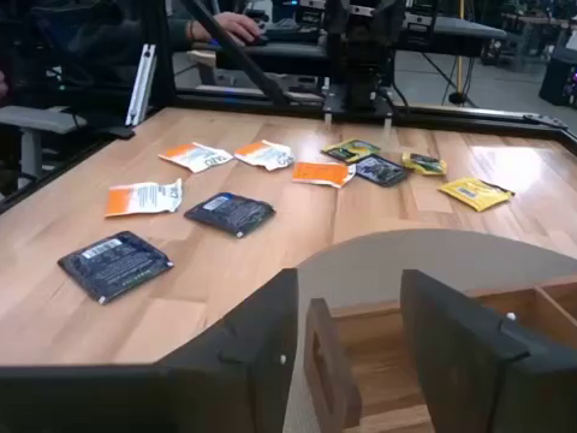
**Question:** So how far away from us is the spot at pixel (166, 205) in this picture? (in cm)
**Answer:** 43.0 cm

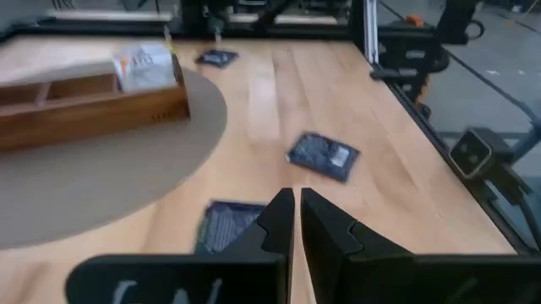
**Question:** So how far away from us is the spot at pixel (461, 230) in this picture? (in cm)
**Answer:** 26.2 cm

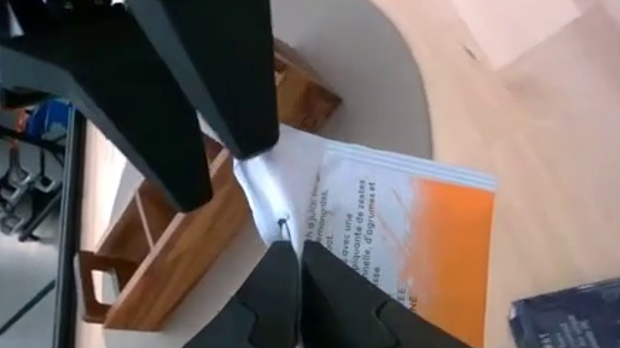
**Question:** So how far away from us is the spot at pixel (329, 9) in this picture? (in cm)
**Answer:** 33.3 cm

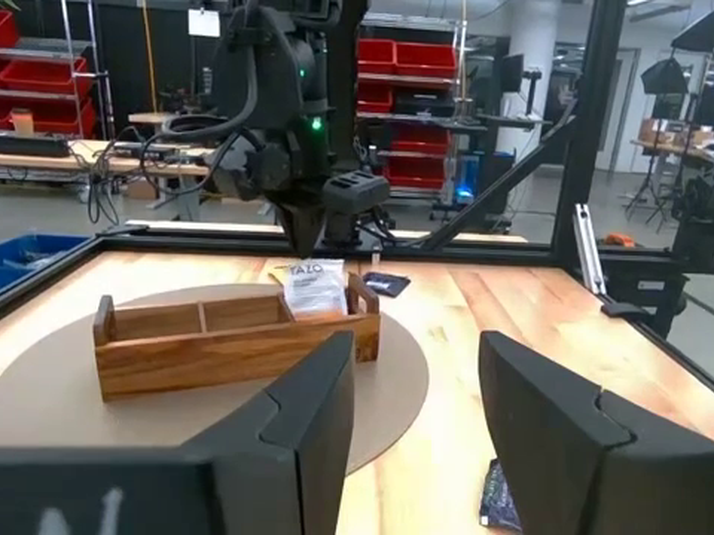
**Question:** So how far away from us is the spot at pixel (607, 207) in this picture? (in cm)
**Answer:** 392.3 cm

